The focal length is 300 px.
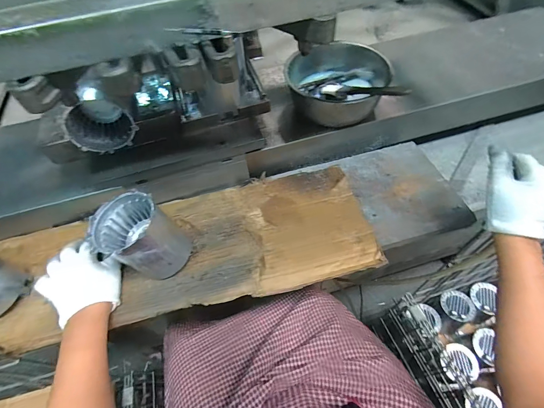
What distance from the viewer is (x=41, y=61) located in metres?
0.27

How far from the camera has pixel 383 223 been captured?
0.50 m

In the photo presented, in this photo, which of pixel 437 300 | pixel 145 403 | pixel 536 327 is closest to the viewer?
pixel 536 327

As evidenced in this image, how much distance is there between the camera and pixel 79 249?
0.46 m

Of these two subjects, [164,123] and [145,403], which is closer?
[164,123]

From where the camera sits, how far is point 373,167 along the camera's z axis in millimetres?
580

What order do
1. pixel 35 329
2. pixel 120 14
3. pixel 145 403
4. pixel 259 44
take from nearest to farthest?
1. pixel 120 14
2. pixel 35 329
3. pixel 145 403
4. pixel 259 44

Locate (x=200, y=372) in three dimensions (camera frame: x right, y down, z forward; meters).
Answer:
(-0.130, 0.307, 0.545)

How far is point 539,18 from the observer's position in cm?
74.6

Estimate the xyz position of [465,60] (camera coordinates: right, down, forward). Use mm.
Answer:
(414, -308, 643)

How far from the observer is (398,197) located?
532mm

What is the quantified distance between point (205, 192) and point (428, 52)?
1.876 feet

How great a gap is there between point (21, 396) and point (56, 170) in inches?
15.74

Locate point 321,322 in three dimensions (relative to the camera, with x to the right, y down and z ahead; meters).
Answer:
(0.093, 0.223, 0.563)

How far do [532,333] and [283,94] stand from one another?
0.51m

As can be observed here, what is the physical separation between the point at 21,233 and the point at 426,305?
3.078ft

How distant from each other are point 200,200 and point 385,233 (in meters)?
0.33

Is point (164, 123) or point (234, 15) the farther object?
point (164, 123)

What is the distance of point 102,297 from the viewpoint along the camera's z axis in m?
0.43

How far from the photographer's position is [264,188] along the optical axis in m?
0.56

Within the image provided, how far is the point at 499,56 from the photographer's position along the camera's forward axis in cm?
64.3

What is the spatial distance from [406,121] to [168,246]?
0.52 meters

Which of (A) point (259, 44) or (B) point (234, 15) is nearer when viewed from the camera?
(B) point (234, 15)
